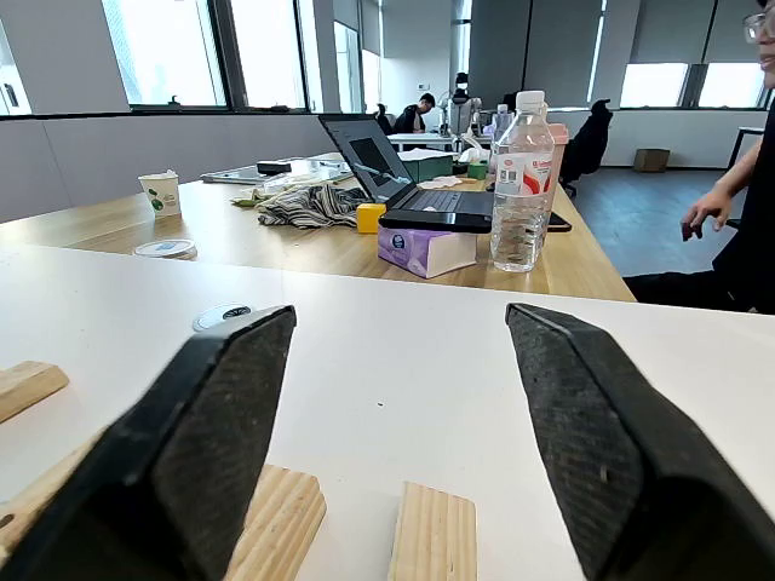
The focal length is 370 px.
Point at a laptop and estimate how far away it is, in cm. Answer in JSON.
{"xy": [380, 184], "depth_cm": 84.5}
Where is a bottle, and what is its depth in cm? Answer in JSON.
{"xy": [526, 145], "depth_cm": 45.4}
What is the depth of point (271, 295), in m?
0.43
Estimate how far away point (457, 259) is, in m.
0.53
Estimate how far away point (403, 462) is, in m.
0.23
